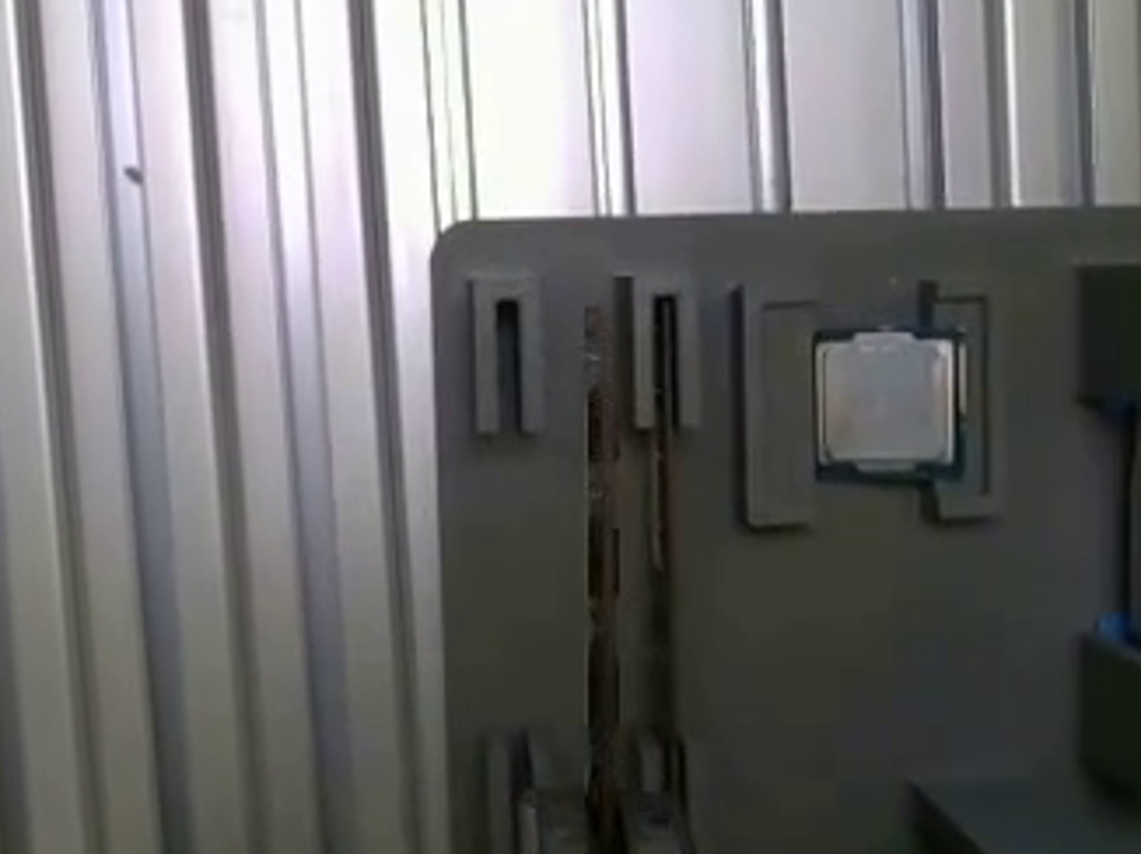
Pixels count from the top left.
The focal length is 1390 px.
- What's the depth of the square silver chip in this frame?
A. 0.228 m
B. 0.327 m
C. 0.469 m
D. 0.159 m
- B
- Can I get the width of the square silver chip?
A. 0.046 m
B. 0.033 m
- B
